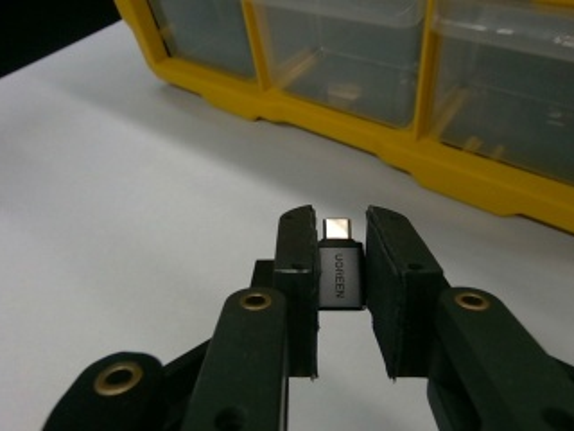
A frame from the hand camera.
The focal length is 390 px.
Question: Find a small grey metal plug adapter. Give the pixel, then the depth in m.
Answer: 339,270, 0.082 metres

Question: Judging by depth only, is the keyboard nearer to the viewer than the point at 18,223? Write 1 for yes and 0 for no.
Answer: There isn't a keyboard in this view.

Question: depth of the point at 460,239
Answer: 0.202 metres, roughly.

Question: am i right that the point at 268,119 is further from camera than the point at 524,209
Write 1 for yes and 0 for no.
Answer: 1

